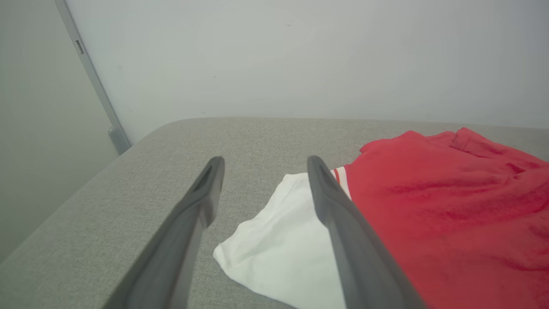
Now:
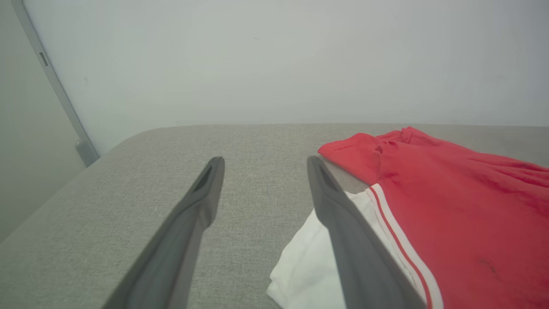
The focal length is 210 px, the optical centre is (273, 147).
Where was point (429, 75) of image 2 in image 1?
[484, 70]
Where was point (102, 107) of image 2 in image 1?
[134, 96]
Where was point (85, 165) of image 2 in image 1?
[118, 152]
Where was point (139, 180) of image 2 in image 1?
[171, 173]
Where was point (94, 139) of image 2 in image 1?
[126, 127]
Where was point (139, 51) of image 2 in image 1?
[171, 40]
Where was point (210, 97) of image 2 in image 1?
[239, 88]
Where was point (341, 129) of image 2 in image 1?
[383, 127]
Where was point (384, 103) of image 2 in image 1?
[428, 99]
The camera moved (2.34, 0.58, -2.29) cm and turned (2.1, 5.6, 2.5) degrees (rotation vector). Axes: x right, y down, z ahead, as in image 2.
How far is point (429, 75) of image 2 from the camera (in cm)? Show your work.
In image 1: (484, 70)
Lens distortion: too large to triangulate
Depth: about 53.9 cm
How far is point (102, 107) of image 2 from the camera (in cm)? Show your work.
In image 1: (134, 96)
Lens distortion: small
Corrected for the turn = (134, 96) rotated by (-2.1, -5.6, -2.5) degrees = (102, 108)
Disparity in y = 108 - 107 = 1 px, too small to triangulate
Depth: about 65.7 cm
